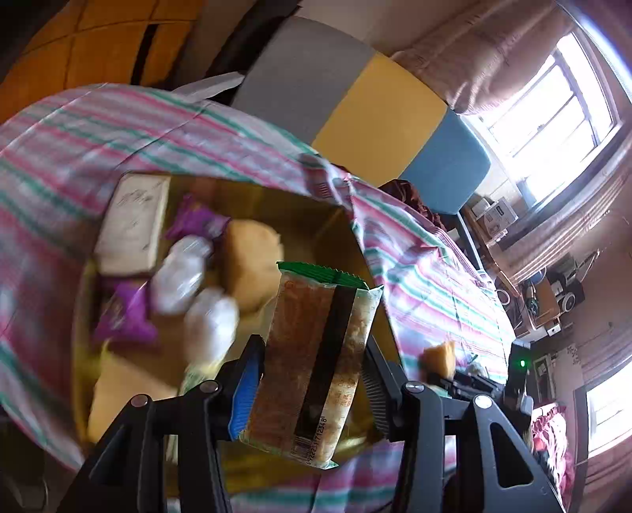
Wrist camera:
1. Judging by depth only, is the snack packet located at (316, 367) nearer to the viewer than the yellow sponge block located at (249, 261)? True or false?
true
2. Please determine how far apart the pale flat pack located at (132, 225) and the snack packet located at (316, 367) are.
7.0 in
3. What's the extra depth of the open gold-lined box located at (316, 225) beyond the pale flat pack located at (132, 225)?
6.7 in
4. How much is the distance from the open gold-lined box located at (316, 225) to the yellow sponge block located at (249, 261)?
5.9 in
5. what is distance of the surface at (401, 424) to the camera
2.4 in
